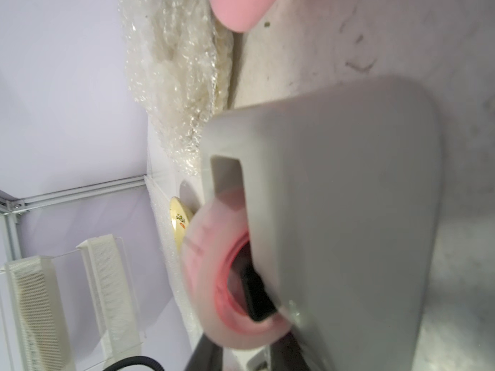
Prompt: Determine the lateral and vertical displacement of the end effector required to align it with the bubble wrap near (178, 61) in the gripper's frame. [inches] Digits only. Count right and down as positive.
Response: -2, -4

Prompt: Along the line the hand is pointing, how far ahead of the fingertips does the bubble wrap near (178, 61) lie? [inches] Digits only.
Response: 4

